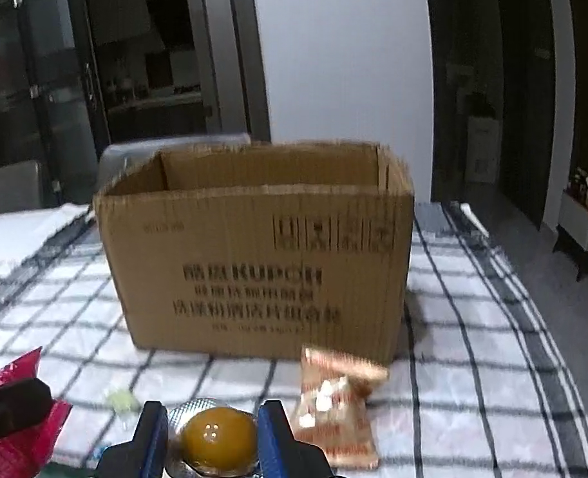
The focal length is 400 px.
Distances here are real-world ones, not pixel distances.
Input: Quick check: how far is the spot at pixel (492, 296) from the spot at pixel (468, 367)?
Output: Roughly 12.9 cm.
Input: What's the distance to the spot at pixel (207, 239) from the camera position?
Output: Roughly 27.1 cm.
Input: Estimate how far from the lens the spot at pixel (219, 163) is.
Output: Roughly 39.1 cm.
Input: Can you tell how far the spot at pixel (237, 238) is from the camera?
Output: Roughly 26.8 cm.
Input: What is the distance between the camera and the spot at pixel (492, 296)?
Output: Roughly 40.3 cm.
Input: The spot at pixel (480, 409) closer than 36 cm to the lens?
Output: Yes.
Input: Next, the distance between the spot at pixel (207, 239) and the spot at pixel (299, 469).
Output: Roughly 20.9 cm.
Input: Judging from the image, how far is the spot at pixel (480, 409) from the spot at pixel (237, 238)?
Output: Roughly 22.4 cm.
